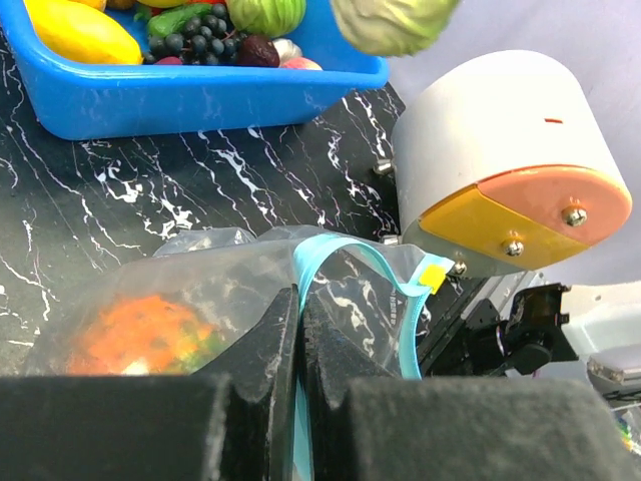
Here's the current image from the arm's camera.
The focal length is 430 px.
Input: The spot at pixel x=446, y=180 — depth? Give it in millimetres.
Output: 458 mm.
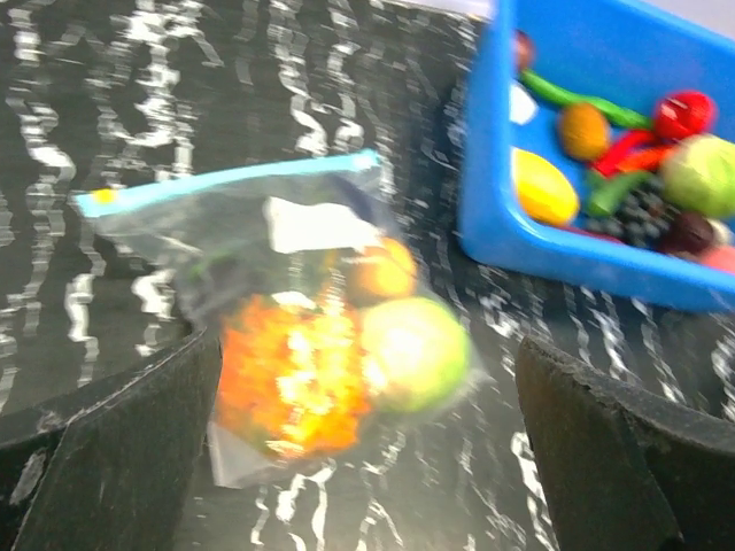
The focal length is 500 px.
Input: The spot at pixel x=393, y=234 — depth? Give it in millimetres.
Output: 475 mm.
